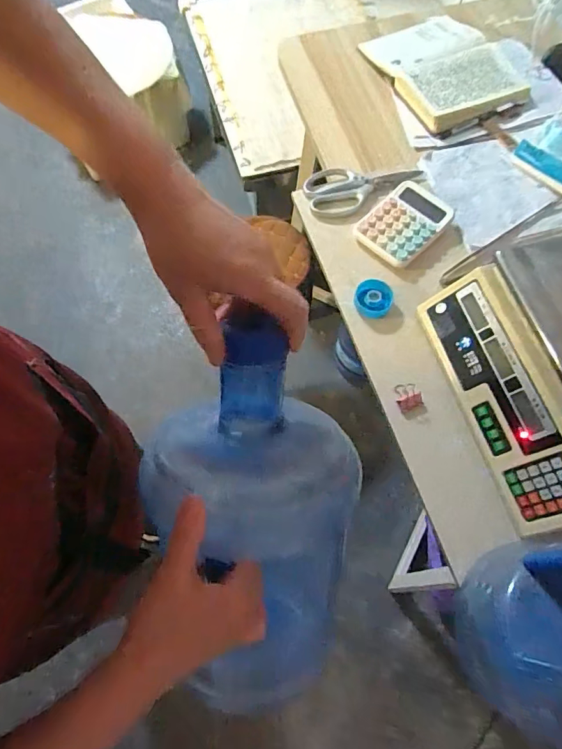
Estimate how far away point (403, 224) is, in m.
0.705
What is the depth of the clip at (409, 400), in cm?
61.1
